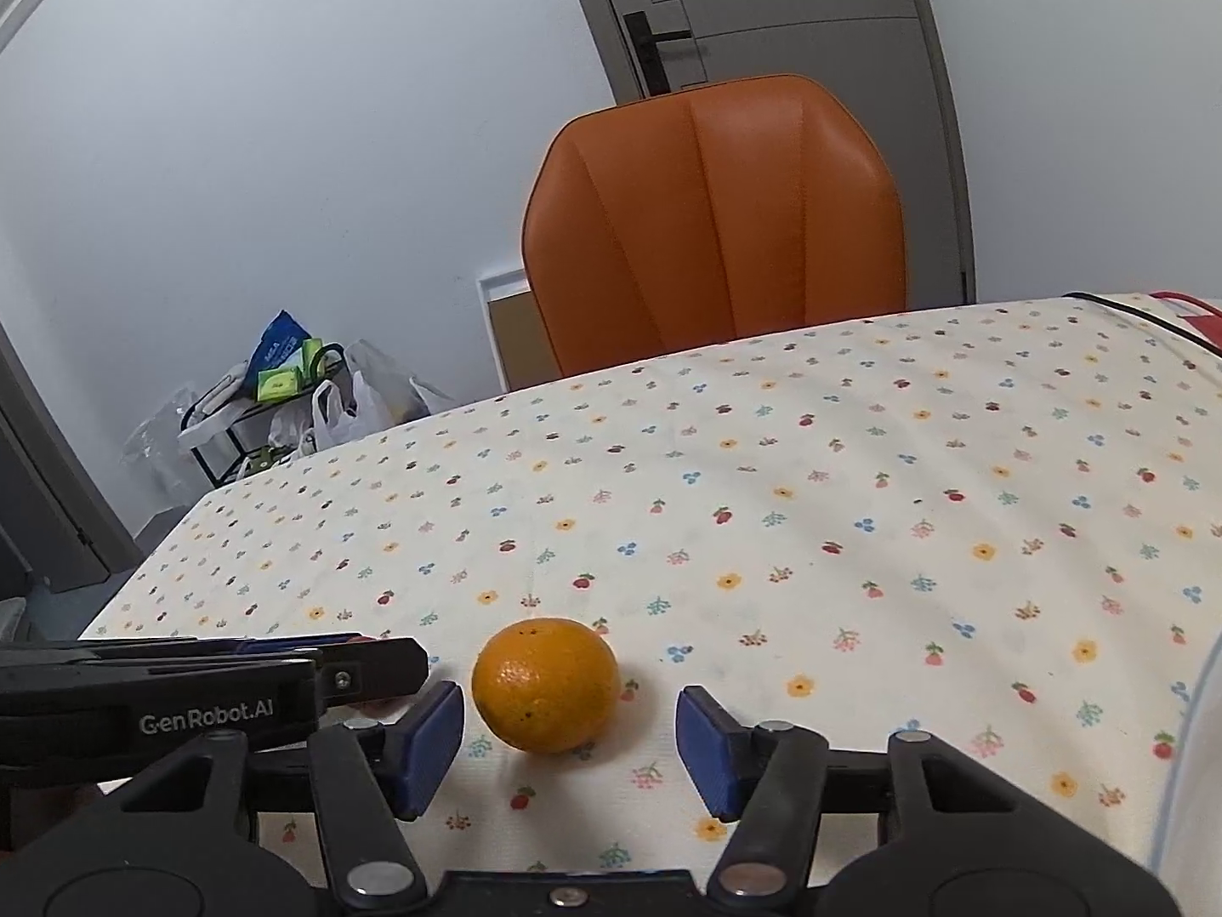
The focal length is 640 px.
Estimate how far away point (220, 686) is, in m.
0.114
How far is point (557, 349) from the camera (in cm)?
79.7
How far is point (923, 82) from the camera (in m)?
1.129
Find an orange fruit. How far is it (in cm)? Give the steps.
Location: (548, 680)
Edge pixels: (545, 617), (545, 753)
Apparent size = 753 - 617 = 136 px
True size ~ 3.7 cm
Depth = focal length * true size / apparent size = 640 * 3.7 / 136 = 17.4 cm
